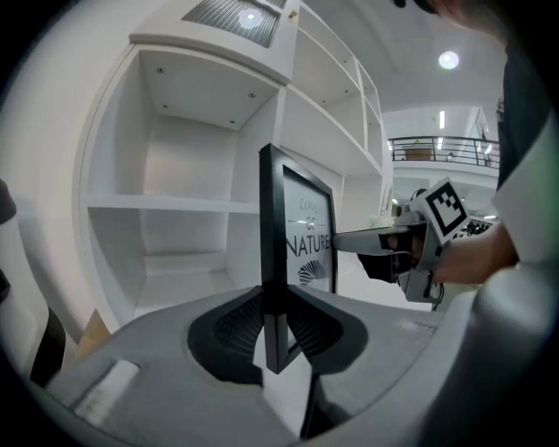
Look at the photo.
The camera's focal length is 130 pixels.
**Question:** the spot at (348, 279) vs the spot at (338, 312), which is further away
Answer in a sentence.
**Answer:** Between the spot at (338, 312) and the spot at (348, 279), the one that lies farther from the camera is the spot at (348, 279).

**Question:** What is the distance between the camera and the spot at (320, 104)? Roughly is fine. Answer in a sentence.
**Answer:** The distance between the lens and the spot at (320, 104) is 526 mm.

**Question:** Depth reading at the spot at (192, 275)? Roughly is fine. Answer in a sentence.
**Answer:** Judging by eye, the spot at (192, 275) is 375 mm from the camera.

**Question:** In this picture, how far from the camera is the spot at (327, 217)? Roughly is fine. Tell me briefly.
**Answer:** The depth of the spot at (327, 217) is 173 mm.

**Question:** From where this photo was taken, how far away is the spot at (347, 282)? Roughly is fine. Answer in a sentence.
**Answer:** The camera is separated from the spot at (347, 282) by 456 mm.

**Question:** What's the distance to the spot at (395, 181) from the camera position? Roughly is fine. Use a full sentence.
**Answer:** The distance between the camera and the spot at (395, 181) comes out to 3282 mm.

